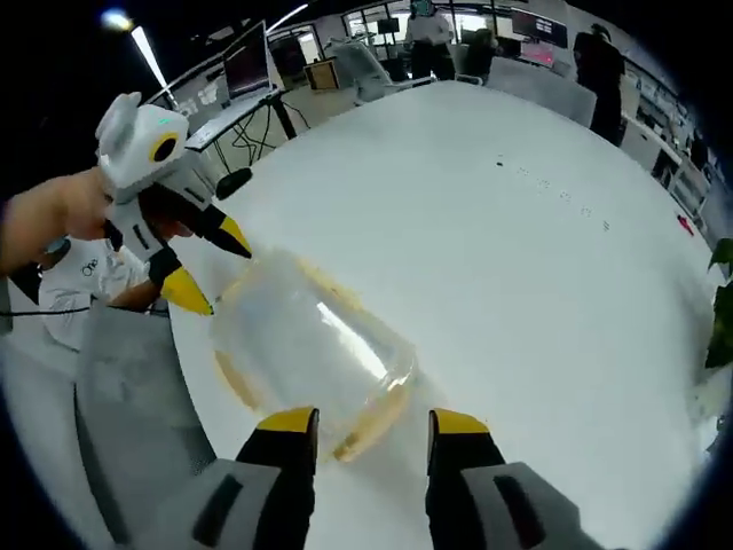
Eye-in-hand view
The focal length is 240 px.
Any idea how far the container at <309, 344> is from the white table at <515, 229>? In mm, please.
Approximately 279 millimetres.
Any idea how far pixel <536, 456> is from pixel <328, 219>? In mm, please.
Approximately 376 millimetres.
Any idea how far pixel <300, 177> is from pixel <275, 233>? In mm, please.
Approximately 147 millimetres.
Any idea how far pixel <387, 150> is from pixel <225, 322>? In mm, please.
Approximately 396 millimetres.
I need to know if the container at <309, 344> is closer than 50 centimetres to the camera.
Yes.
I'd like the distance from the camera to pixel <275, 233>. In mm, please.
Approximately 341 millimetres.
